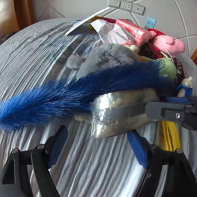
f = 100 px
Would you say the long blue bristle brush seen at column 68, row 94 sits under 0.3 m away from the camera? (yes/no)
yes

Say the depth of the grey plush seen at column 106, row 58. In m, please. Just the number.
0.147

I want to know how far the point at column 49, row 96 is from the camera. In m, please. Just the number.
0.111

